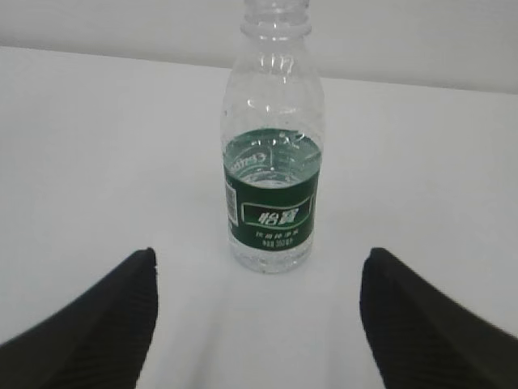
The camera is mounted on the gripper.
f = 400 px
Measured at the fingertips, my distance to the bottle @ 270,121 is 3.3 in.
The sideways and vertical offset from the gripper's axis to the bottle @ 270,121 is 0.3 in to the right and 0.9 in up.
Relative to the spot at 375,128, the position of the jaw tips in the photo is lower.
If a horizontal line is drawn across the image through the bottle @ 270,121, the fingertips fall below it.
